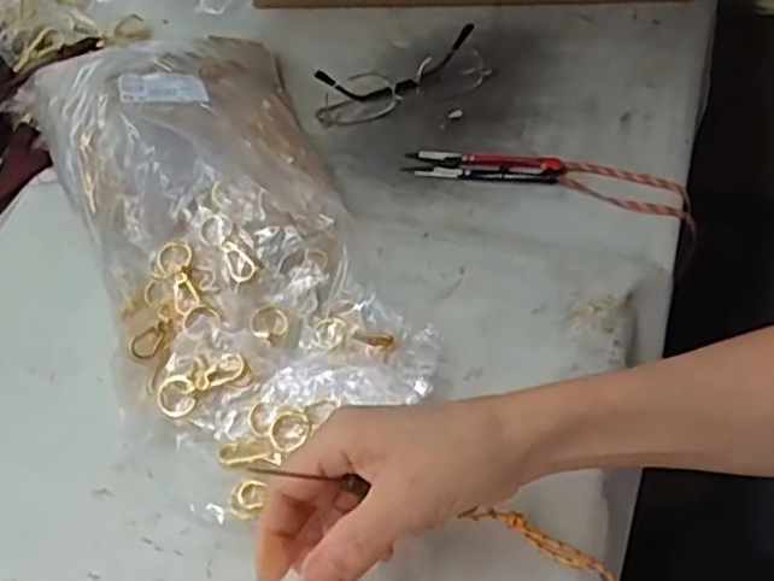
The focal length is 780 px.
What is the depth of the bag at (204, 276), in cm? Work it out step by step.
Edges: (108, 47), (289, 454)
True size ≈ 26.0 cm
Size in the image = √((289 - 108)² + (454 - 47)²) = 445 px
Distance from the camera = focal length · true size / size in the image = 780 · 26.0 / 445 = 45.6 cm
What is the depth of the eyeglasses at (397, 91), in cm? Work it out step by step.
Edges: (315, 112), (482, 61)
True size ≈ 12.6 cm
Size in the image = √((482 - 315)² + (112 - 61)²) = 175 px
Distance from the camera = focal length · true size / size in the image = 780 · 12.6 / 175 = 56.2 cm
